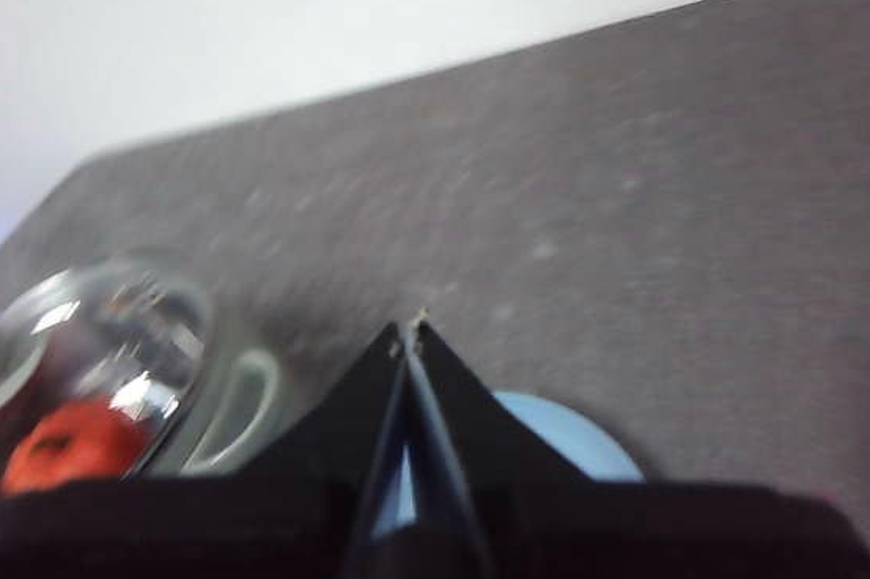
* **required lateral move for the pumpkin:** Left.
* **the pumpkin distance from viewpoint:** 39.8 cm.
